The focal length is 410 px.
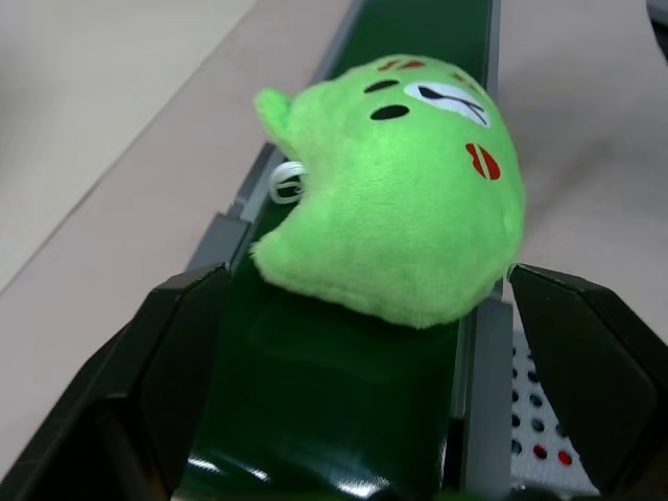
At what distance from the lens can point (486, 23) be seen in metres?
0.27

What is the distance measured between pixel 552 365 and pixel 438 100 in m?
0.08

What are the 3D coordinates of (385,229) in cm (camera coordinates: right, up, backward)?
(1.3, 0.6, -10.5)

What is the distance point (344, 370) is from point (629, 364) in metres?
0.08

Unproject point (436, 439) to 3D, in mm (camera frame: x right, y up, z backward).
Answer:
(30, -55, -120)

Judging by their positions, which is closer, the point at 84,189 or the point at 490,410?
the point at 490,410

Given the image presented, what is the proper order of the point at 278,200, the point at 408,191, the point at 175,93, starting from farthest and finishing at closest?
the point at 175,93 > the point at 278,200 > the point at 408,191

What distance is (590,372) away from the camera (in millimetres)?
71

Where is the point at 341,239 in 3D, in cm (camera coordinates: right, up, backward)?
(0.2, 0.3, -10.8)

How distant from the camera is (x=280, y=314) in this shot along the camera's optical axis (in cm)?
13.6

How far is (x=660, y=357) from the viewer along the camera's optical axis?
6.2cm

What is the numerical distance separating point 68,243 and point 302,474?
6.58 inches

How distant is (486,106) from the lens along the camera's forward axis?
0.14 metres

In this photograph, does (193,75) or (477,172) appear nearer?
(477,172)

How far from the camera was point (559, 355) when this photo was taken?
0.08m

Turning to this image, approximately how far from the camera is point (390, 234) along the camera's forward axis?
105 millimetres

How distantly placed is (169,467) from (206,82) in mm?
281

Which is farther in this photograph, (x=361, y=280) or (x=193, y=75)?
(x=193, y=75)

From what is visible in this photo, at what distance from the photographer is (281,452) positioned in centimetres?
11.5

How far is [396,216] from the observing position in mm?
104

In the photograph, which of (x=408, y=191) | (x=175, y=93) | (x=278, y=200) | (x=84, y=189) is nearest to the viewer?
(x=408, y=191)

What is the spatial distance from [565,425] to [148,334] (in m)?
0.08

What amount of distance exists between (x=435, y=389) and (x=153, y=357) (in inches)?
3.63
